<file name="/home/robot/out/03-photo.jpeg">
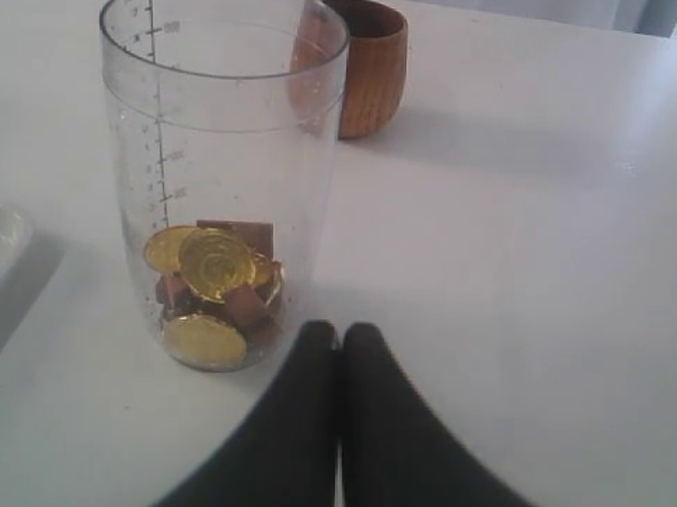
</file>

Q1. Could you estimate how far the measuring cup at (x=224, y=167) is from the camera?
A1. 23.3 centimetres

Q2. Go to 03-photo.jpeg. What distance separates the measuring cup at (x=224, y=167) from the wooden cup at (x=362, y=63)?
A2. 21.8 centimetres

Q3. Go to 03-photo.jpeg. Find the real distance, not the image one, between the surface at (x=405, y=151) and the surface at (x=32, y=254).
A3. 24.7 centimetres

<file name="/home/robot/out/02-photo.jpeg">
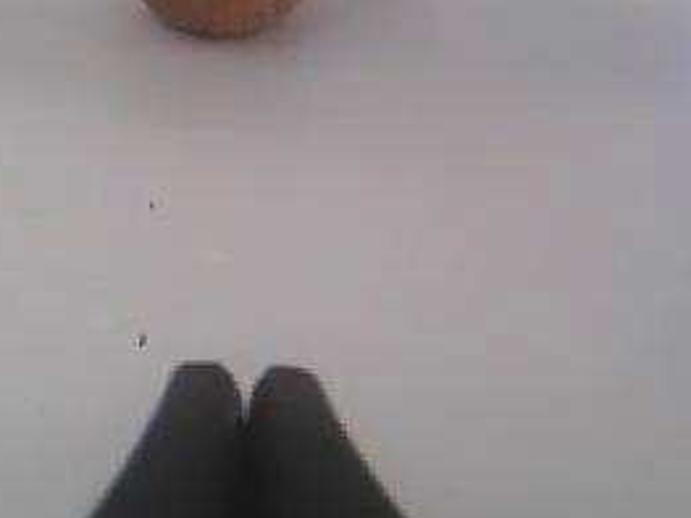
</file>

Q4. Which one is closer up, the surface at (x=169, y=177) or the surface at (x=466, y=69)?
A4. the surface at (x=169, y=177)

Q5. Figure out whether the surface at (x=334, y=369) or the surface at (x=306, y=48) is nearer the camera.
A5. the surface at (x=334, y=369)

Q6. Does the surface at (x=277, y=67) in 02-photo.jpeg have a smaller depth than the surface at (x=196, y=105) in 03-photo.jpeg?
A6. no

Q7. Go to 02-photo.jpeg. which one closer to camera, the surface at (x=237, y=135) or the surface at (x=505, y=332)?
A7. the surface at (x=505, y=332)

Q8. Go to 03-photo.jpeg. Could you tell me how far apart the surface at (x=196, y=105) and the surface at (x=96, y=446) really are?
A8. 15.3 centimetres

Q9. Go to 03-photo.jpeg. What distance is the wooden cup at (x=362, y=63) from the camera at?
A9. 42.5 centimetres

